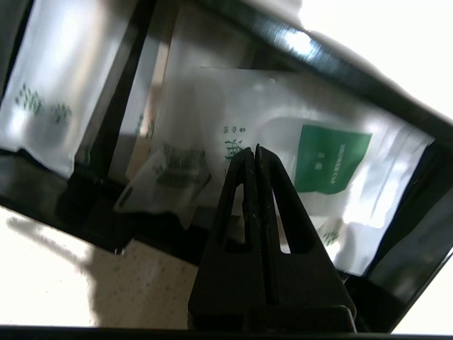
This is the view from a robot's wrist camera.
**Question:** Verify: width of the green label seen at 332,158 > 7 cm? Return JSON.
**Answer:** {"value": false}

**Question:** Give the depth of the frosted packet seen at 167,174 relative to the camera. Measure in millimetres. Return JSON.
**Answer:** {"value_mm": 139}

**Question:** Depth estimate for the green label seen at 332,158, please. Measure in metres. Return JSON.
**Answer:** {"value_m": 0.137}

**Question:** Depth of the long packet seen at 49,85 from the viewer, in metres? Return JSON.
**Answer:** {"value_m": 0.127}

